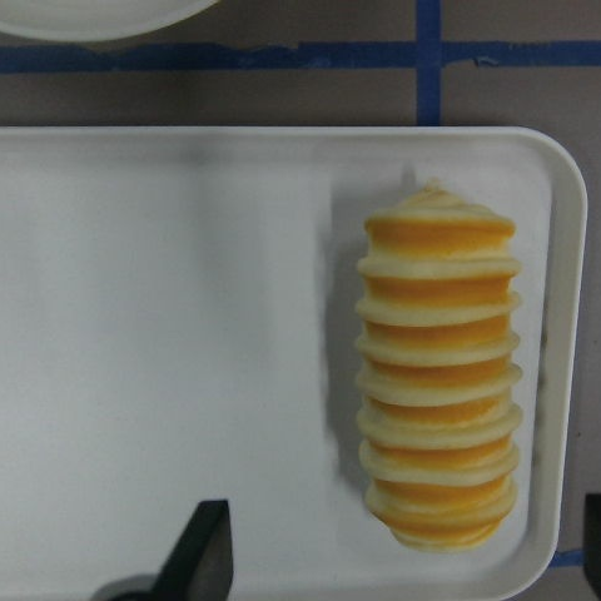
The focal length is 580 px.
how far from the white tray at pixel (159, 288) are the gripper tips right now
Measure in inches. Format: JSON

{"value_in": 5.6}

